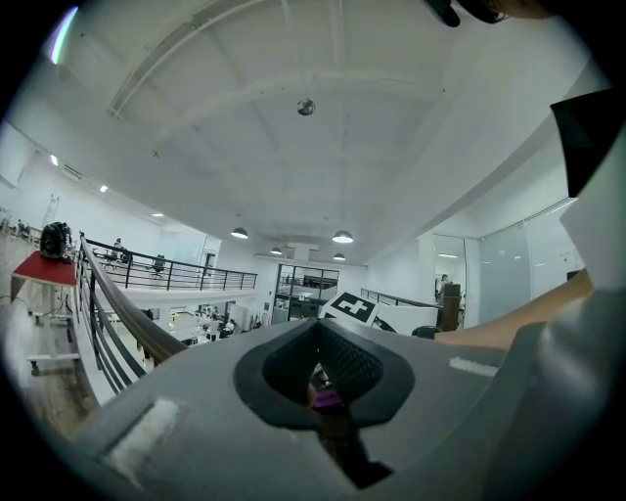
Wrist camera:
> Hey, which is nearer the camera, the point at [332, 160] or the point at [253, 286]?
the point at [332, 160]
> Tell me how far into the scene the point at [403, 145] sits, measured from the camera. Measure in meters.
2.17 metres
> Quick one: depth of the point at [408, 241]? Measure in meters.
2.74 metres
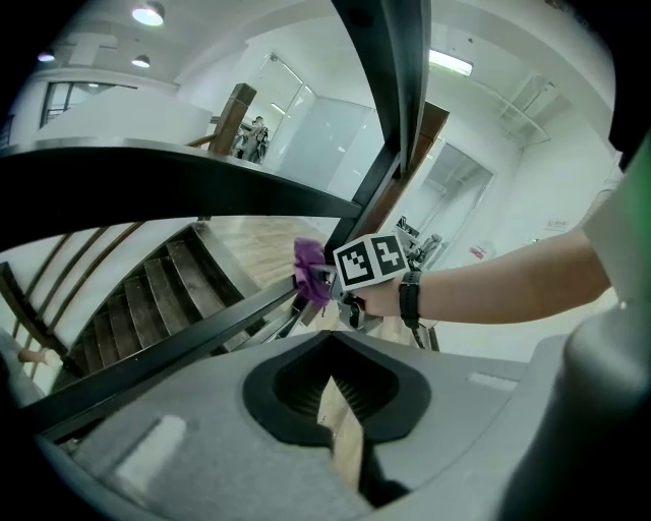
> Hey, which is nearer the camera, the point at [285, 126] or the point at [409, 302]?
the point at [409, 302]
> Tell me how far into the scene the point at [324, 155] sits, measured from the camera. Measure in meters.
2.44 metres
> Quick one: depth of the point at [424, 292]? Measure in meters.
0.18 metres
